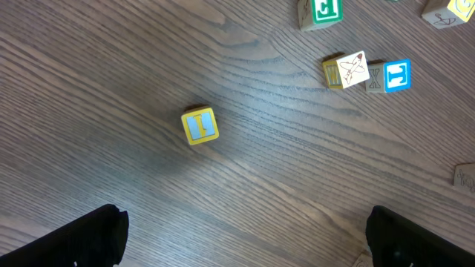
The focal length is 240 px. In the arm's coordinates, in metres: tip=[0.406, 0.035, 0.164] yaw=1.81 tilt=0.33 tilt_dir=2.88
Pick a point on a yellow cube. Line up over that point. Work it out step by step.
Yellow cube: pixel (345, 70)
Going straight down, the gripper lands at: (212, 139)
Offset right in the picture ~ 0.129 m
Offset up in the picture ~ 0.074 m
Picture right, in the arm's axes = (cos(yaw), sin(yaw)) = (cos(1.81), sin(1.81)) = (-0.237, 0.972)
Picture up, in the arm's axes = (-sin(yaw), cos(yaw)) = (-0.972, -0.237)
Move = offset right * picture right + offset up * picture up = 0.129 * (-0.237, 0.972) + 0.074 * (-0.972, -0.237) = (-0.103, 0.108) m
New position = tip + move = (0.406, 0.035) + (-0.103, 0.108) = (0.303, 0.143) m
Distance to move = sqrt((-0.103)**2 + 0.108**2) = 0.149 m
Lined up already (within 0.02 m)? 0.149 >= 0.02, so no
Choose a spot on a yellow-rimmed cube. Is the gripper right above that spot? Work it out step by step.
Yellow-rimmed cube: pixel (198, 121)
Going straight down, the gripper lands at: (212, 139)
Offset right in the picture ~ -0.015 m
Offset up in the picture ~ 0.023 m
Picture right, in the arm's axes = (cos(yaw), sin(yaw)) = (cos(1.81), sin(1.81)) = (-0.237, 0.972)
Picture up, in the arm's axes = (-sin(yaw), cos(yaw)) = (-0.972, -0.237)
Move = offset right * picture right + offset up * picture up = -0.015 * (-0.237, 0.972) + 0.023 * (-0.972, -0.237) = (-0.019, -0.020) m
New position = tip + move = (0.406, 0.035) + (-0.019, -0.020) = (0.387, 0.015) m
Distance to move = sqrt((-0.019)**2 + (-0.020)**2) = 0.028 m
Lined up (within 0.02 m)? 0.028 >= 0.02, so no
